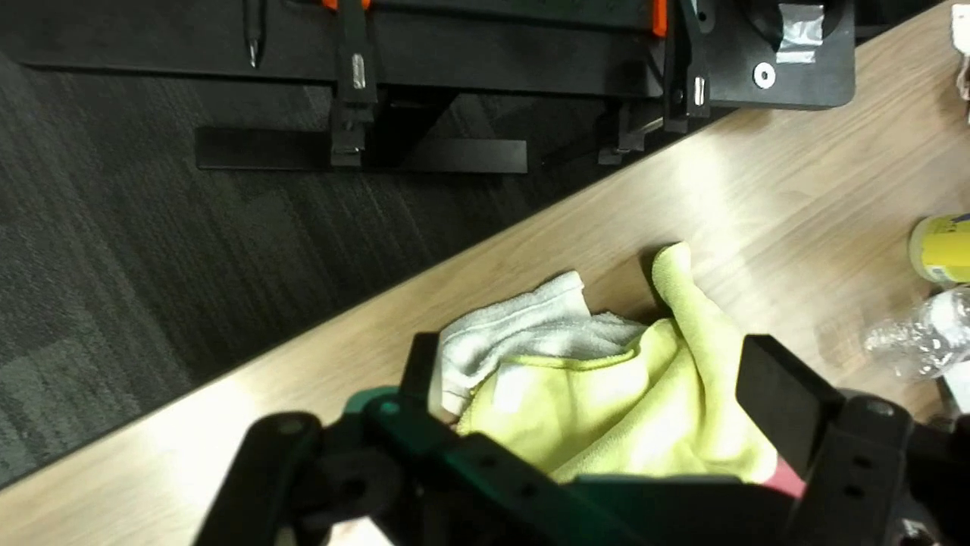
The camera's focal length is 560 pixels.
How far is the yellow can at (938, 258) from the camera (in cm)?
55.2
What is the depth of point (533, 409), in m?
0.393
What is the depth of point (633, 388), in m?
0.387
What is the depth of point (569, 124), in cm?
124.8
